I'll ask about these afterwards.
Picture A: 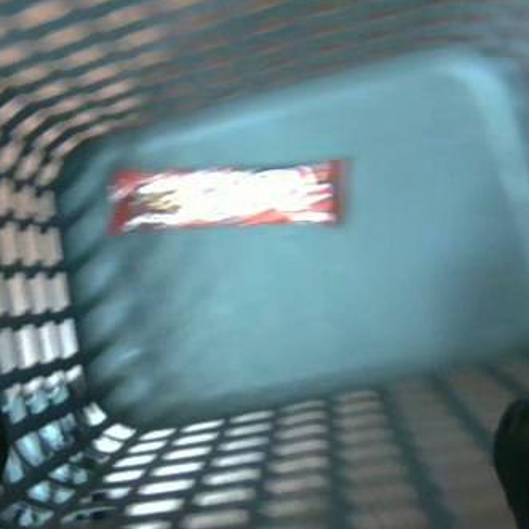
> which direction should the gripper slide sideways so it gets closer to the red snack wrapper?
left
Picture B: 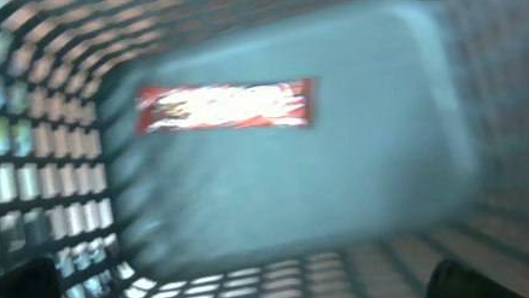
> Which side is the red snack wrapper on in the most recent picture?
left
